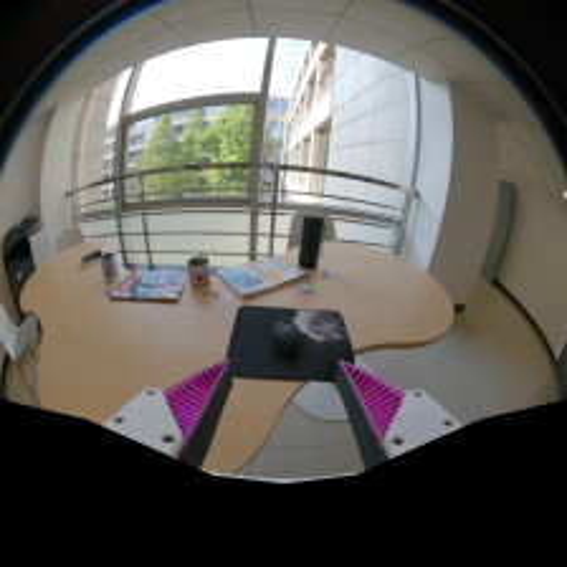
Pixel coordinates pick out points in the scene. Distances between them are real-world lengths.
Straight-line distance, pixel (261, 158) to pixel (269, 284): 5 feet.
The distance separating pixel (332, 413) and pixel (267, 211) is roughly 6 feet.
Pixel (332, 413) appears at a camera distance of 3 feet.
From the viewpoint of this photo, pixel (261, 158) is 6 feet away.
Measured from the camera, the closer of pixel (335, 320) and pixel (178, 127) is pixel (335, 320).
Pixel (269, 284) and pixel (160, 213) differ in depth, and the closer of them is pixel (269, 284).
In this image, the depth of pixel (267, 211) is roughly 6 feet.
